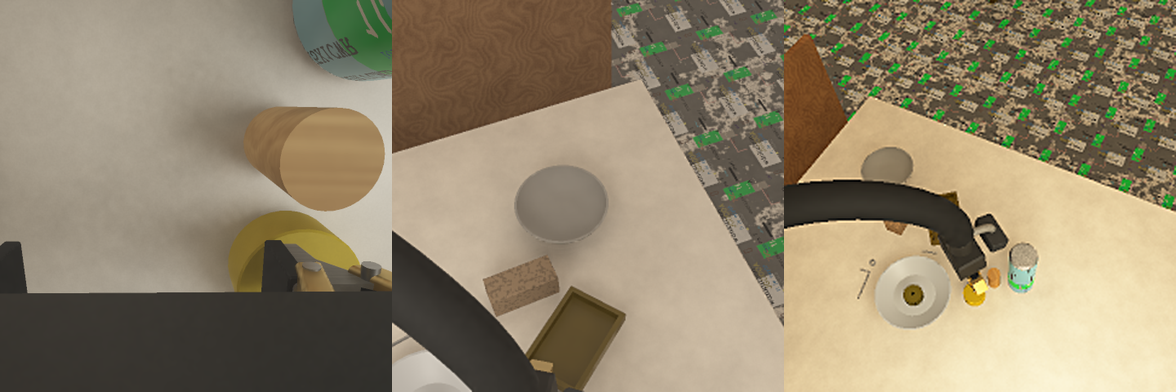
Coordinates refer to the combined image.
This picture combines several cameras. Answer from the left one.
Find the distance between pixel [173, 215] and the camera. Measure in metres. 0.136
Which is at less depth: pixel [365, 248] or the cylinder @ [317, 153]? cylinder @ [317, 153]
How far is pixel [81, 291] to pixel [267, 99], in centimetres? 10.6
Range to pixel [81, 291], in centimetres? 14.3
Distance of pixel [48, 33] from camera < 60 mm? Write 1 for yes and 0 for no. 0
